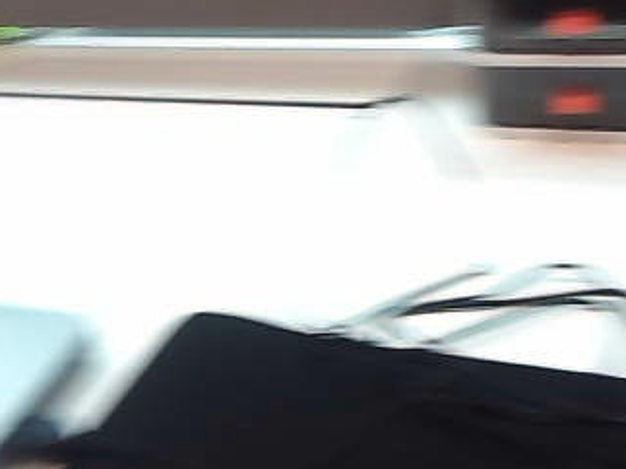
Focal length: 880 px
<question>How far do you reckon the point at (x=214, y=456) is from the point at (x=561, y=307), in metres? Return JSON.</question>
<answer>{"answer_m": 0.172}</answer>
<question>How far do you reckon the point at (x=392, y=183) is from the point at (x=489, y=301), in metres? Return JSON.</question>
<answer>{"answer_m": 0.137}</answer>
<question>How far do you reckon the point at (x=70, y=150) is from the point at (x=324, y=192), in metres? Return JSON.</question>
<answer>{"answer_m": 0.207}</answer>
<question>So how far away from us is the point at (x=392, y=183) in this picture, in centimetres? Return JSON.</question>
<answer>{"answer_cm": 52.7}</answer>
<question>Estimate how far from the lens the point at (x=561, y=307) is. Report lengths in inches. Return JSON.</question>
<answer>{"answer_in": 15.8}</answer>
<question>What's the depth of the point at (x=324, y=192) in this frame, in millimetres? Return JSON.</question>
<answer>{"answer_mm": 524}</answer>
